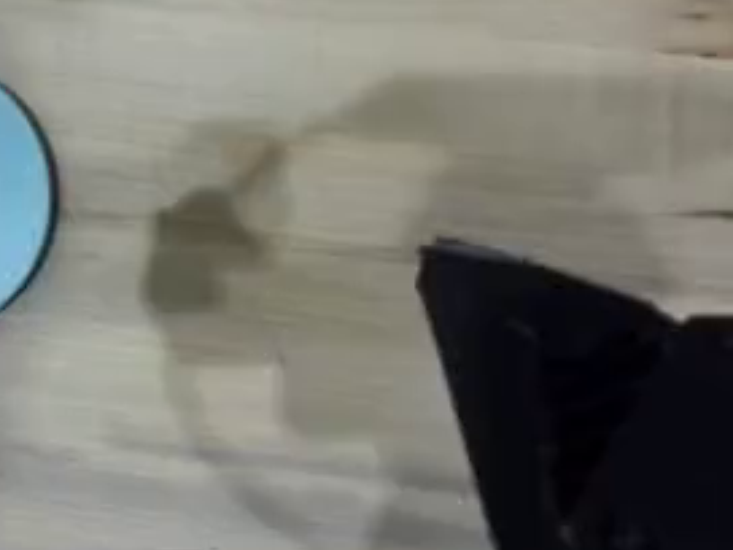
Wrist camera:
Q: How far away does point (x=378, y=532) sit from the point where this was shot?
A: 41.0 cm
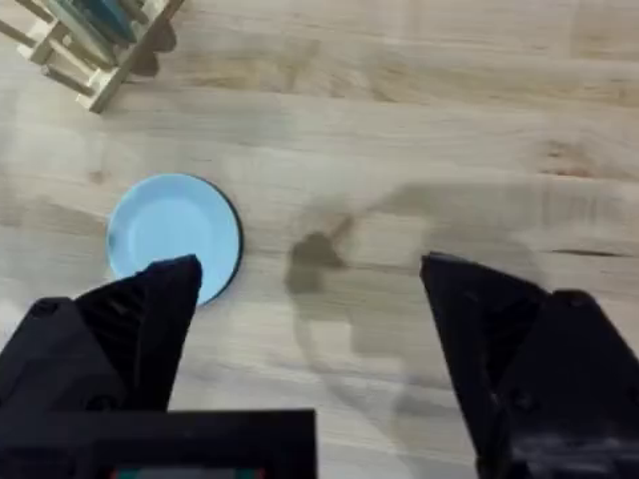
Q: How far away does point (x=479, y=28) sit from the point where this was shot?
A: 38.4 cm
